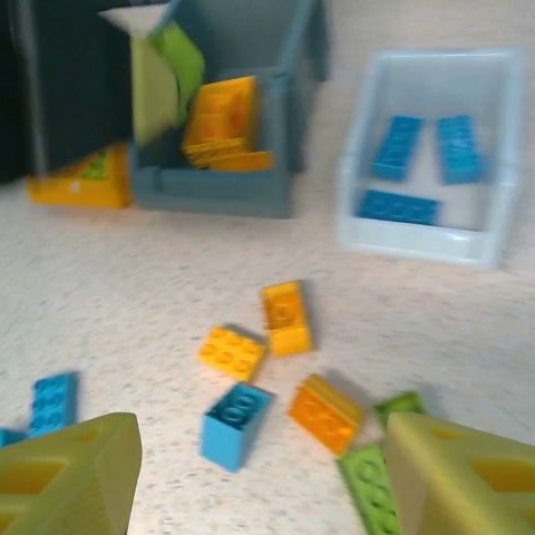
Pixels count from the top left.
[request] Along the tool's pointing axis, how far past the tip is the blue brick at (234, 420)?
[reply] 162 millimeters more.
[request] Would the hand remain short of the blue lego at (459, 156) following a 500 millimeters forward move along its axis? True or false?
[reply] false
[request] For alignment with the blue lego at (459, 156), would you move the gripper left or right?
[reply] Going by the photo, right.
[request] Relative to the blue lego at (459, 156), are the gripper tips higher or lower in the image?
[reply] In the image, the gripper tips appear lower than the blue lego at (459, 156).
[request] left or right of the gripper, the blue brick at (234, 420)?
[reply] Left, I think.
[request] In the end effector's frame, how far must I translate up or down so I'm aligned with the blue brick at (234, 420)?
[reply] It's 158 millimeters down.
